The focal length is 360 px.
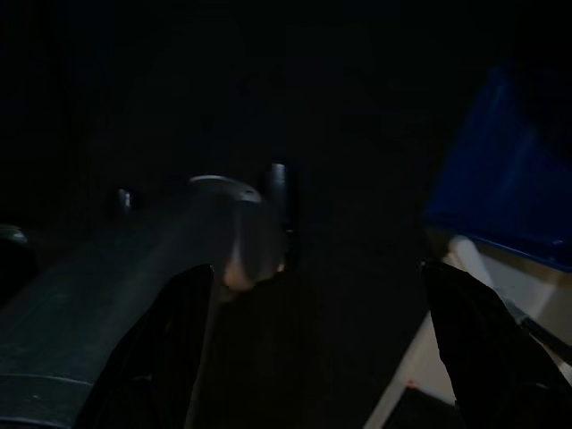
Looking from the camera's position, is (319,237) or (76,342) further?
(319,237)

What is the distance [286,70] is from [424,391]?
607 millimetres

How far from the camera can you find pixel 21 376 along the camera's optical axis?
10.0 cm

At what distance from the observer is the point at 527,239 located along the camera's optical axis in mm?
543

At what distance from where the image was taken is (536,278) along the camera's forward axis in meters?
0.549

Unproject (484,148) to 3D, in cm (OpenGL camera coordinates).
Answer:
(30.6, 9.4, -54.8)

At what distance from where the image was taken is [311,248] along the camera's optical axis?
2.085 feet

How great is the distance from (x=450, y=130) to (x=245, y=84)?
1.085ft

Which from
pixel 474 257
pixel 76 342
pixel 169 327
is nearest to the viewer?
pixel 169 327

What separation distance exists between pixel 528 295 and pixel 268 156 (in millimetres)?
463

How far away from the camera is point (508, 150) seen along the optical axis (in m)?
0.542

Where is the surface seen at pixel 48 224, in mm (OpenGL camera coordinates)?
(-462, -29, -702)

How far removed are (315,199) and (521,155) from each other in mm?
322

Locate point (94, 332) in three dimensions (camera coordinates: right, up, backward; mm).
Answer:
(-60, -39, -114)

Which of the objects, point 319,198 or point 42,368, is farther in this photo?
point 319,198

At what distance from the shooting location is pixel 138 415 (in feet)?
0.227

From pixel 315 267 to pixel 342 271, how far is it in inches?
1.87

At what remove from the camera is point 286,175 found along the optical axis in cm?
60.1

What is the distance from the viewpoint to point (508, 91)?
53.1 cm

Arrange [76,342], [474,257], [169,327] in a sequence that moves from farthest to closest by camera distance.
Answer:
1. [474,257]
2. [76,342]
3. [169,327]

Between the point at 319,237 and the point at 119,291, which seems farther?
the point at 319,237

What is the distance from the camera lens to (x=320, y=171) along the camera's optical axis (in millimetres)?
606
